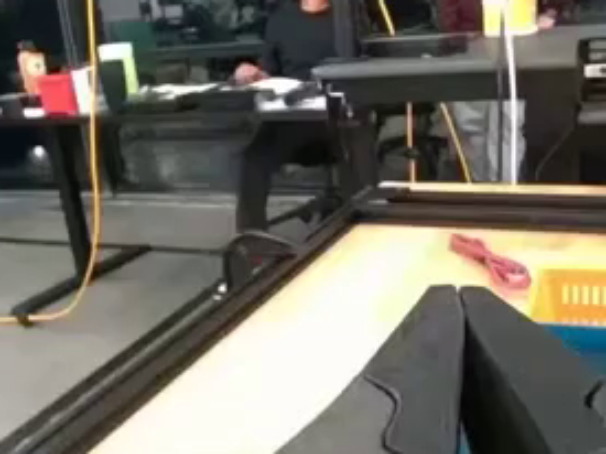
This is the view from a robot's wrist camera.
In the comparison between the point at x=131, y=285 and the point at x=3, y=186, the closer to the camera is the point at x=131, y=285.
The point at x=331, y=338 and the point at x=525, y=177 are 0.66 meters apart.
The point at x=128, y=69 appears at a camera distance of 2.52 meters.
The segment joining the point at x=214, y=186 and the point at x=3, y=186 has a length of 1.43 meters.
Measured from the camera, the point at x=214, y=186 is 4.26 meters away.
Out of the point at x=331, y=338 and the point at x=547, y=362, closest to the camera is the point at x=547, y=362.
